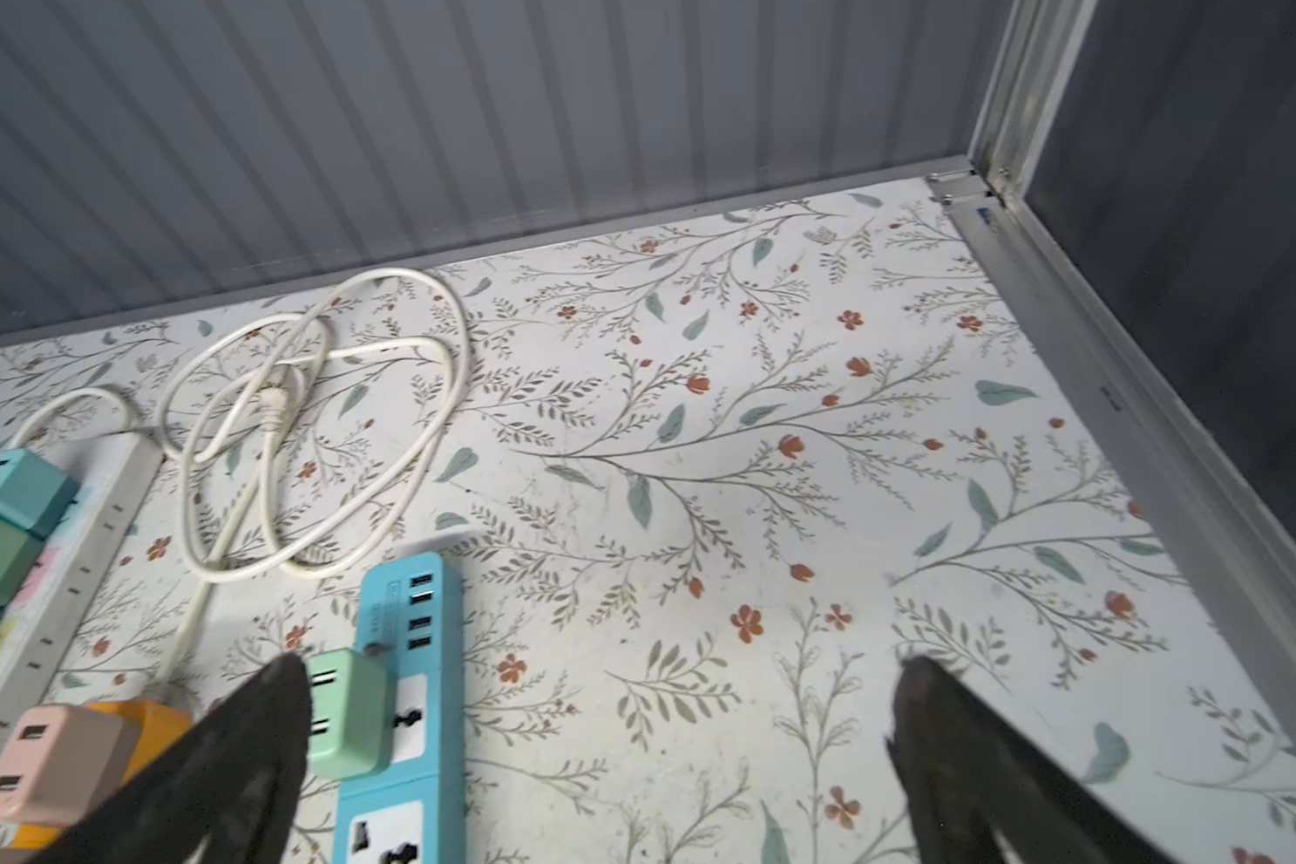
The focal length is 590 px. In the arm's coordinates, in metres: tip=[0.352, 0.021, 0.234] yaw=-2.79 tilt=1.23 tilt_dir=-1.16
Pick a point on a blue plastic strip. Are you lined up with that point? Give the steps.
Blue plastic strip: at (388, 604)
Where the gripper would land if lowered straight down: (698, 861)
Error right in the picture ~ -0.159 m
Error up in the picture ~ 0.103 m
Picture right, in the arm's axes = (cos(yaw), sin(yaw)) = (cos(-2.79), sin(-2.79)) = (-0.939, -0.344)
Picture up, in the arm's axes = (-sin(yaw), cos(yaw)) = (0.344, -0.939)
Move = error right * picture right + error up * picture up = -0.159 * (-0.939, -0.344) + 0.103 * (0.344, -0.939) = (0.185, -0.042) m
New position = tip + move = (0.352, 0.021) + (0.185, -0.042) = (0.537, -0.021) m
Length of the move = sqrt(0.185**2 + (-0.042)**2) = 0.190 m
Lined up (within 0.02 m)? 0.190 >= 0.02, so no
